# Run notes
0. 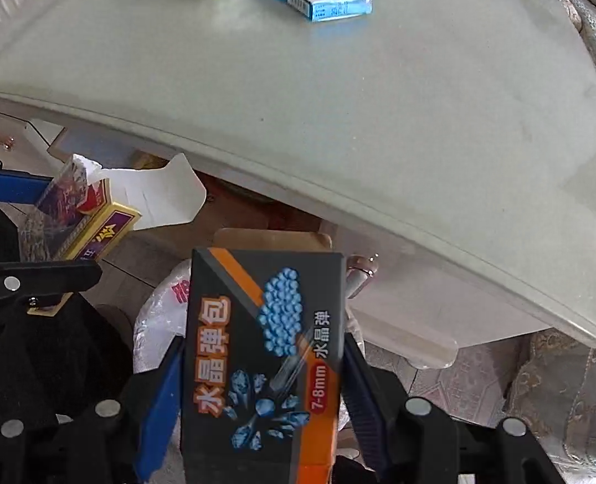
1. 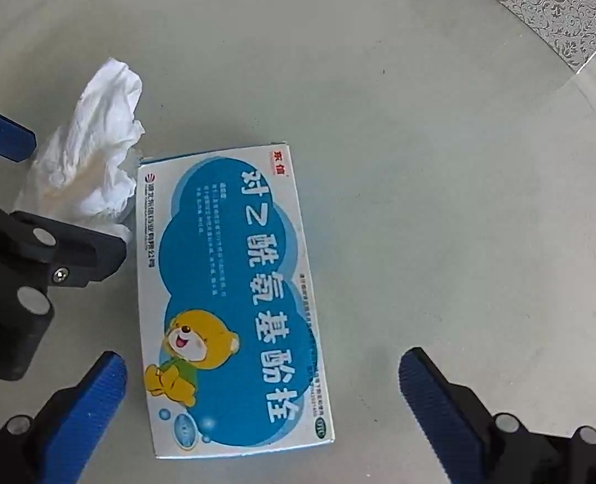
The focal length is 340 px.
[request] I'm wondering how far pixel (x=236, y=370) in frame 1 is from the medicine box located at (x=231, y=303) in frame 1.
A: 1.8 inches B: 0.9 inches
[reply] B
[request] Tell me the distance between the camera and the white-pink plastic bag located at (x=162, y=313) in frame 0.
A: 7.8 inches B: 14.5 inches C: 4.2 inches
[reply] B
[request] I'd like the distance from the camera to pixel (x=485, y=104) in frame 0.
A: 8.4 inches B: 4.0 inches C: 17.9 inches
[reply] A
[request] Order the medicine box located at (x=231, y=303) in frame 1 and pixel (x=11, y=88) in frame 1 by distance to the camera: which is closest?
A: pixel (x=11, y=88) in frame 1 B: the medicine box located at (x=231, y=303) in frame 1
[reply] B
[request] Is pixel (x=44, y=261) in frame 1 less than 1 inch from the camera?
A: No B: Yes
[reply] A
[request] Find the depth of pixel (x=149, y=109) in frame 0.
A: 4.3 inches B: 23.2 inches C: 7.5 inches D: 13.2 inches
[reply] C
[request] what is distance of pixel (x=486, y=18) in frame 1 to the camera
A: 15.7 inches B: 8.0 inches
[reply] B
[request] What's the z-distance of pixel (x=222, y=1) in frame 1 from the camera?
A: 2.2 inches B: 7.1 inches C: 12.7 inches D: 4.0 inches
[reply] B
